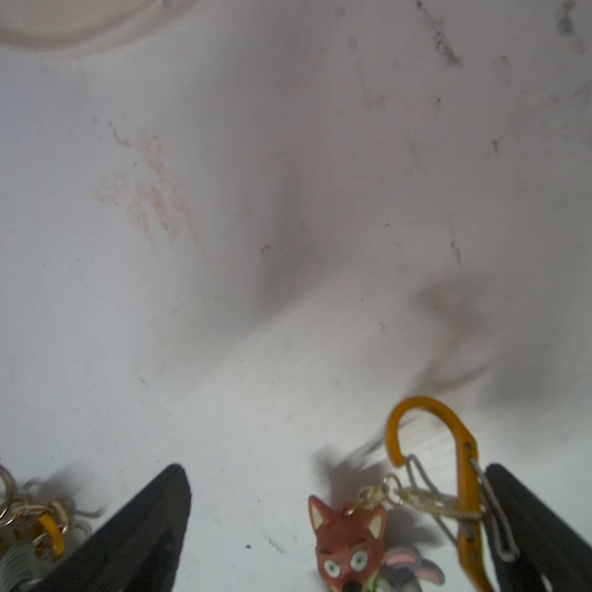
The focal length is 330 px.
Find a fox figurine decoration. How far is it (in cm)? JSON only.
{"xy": [350, 531], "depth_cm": 11.4}
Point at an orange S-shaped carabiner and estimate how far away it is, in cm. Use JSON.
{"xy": [468, 488], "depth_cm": 10.7}
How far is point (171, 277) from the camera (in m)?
0.137
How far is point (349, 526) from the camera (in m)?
0.115
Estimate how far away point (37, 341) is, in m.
0.163
